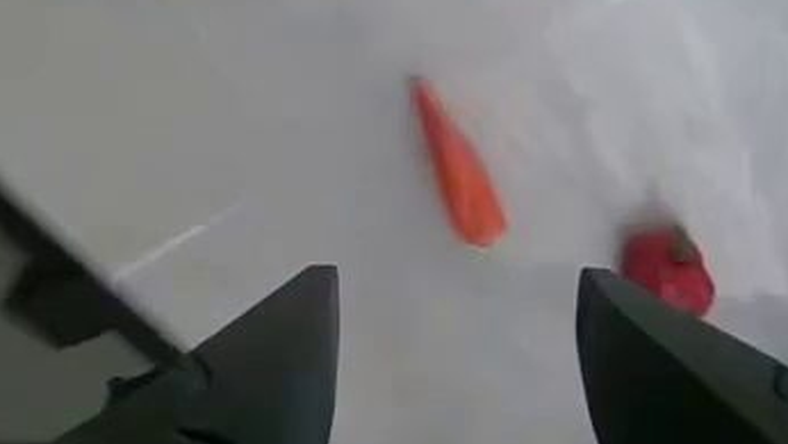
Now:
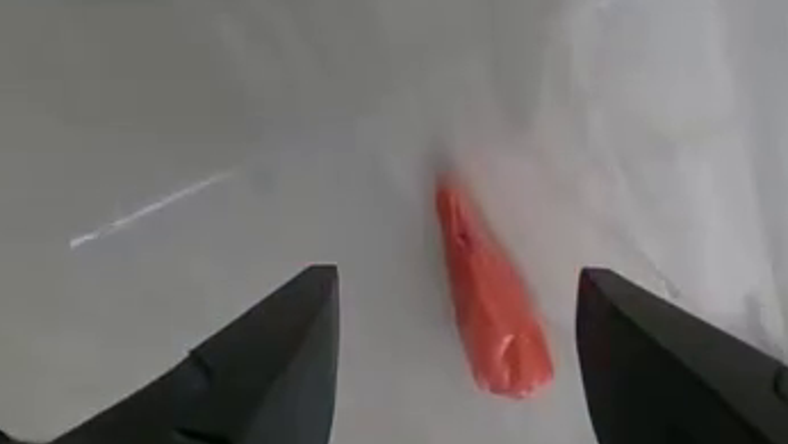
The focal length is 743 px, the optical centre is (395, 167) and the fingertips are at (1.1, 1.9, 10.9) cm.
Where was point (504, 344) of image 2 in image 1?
[471, 205]
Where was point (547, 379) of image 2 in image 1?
[504, 231]
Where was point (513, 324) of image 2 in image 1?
[476, 188]
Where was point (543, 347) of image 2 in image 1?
[499, 207]
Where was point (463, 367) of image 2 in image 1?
[443, 223]
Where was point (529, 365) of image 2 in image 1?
[491, 222]
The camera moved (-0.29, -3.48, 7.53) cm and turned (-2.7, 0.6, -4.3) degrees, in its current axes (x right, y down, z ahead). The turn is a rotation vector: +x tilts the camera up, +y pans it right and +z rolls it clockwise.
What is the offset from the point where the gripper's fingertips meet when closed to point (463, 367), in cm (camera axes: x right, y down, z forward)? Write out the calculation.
Same point in image 1: (443, 223)
Lens distortion: small
Corrected for the turn = (443, 223) rotated by (2.7, -0.6, 4.3) degrees = (432, 191)
Disparity in y = 191 - 367 = -176 px
Pixels from centre = 191 - 167 = 24 px
Depth = (focal length * move down - pixels from centre * move ahead) / disparity = (743 * (-3.48) - 24 * 7.53) / (-176) = (-2585.64 - 180.72) / (-176) = -2766.36 / (-176) = 15.7 cm
Right of the camera = (x - centre x) * depth / focal length = (463 - 395) * 15.7 / 743 = 1.4 cm
Down from the camera = (y - centre y) * depth / focal length = (367 - 167) * 15.7 / 743 = 4.2 cm
Offset = (right, down, depth) - fingertips = (1.4, 4.2, 15.7) - (1.1, 1.9, 10.9) = (0.3, 2.3, 4.8) cm
Would closing now pinch that exact spot? no
